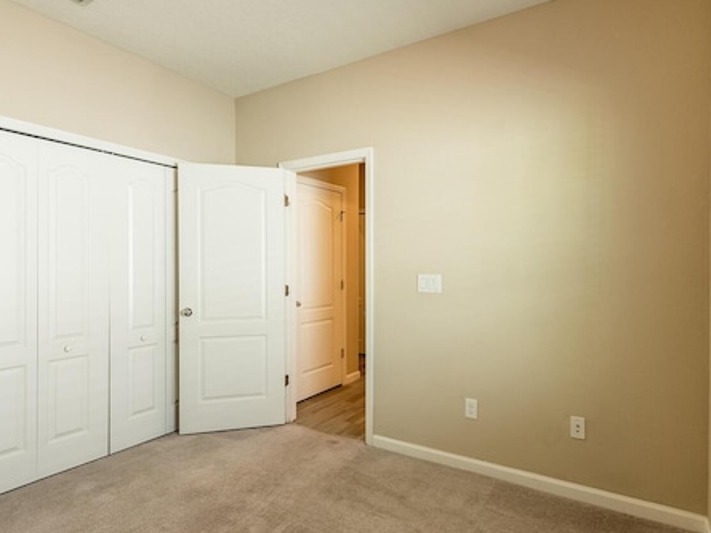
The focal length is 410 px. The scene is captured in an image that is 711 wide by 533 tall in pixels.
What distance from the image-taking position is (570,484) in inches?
86.3

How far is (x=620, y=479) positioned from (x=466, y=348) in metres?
1.07

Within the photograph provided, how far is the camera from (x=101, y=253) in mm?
3030

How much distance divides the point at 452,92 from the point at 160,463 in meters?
3.15

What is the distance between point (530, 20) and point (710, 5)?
87cm

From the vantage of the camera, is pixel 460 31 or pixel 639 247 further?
pixel 460 31

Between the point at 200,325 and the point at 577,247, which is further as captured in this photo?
the point at 200,325

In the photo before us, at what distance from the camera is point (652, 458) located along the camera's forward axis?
76.8 inches

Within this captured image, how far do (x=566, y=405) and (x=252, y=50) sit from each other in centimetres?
315

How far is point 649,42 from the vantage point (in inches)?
76.8

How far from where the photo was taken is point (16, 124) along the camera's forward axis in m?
2.62

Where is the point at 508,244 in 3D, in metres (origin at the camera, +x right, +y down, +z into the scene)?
(0.95, -0.14, 2.40)

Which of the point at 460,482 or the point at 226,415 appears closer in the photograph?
the point at 460,482

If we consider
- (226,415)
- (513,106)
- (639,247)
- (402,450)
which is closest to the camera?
(639,247)

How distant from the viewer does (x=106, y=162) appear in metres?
3.05

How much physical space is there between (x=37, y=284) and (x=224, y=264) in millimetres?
1142

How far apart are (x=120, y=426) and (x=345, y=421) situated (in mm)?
1649

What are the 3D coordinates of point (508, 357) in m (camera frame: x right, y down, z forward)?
(0.95, 0.56, 2.41)

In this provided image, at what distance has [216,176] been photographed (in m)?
3.40

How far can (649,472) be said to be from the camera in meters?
1.96

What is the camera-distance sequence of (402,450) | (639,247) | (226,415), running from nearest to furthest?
(639,247) < (402,450) < (226,415)

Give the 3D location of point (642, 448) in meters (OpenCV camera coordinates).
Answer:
(1.51, 0.95, 1.98)

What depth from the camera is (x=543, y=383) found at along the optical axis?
229 centimetres
